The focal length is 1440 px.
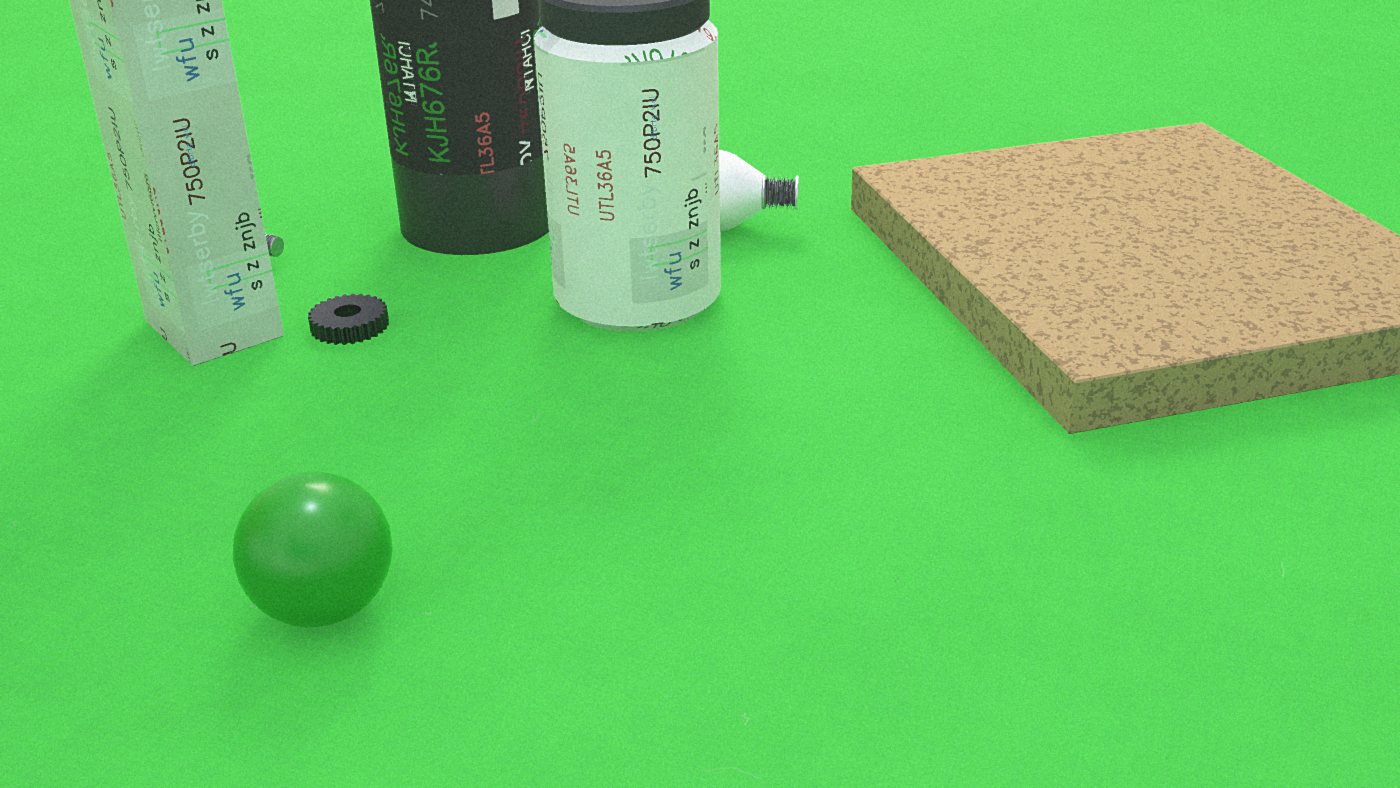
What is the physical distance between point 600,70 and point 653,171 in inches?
1.78

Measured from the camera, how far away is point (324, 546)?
0.419 meters

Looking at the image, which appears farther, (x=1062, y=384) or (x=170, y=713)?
(x=1062, y=384)

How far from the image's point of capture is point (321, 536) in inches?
16.51

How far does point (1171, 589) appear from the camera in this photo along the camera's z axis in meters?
0.454

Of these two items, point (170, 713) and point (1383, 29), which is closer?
point (170, 713)

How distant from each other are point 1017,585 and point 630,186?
22.2 centimetres

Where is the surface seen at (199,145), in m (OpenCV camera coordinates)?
(-0.192, -0.096, 0.555)

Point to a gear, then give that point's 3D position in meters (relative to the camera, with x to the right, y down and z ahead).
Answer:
[348, 319], at (-0.148, -0.031, 0.607)

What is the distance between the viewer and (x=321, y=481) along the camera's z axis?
1.415ft

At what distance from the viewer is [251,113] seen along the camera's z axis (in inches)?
33.71

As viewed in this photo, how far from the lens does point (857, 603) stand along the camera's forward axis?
451mm

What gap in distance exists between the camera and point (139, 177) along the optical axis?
1.834 feet

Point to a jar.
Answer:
(631,159)

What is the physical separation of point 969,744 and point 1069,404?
0.171 metres

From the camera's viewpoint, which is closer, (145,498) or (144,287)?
(145,498)

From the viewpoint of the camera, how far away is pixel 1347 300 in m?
0.571

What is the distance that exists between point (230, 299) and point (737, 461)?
22.4cm

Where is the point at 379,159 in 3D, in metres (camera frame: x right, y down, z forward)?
(-0.175, -0.128, 0.788)
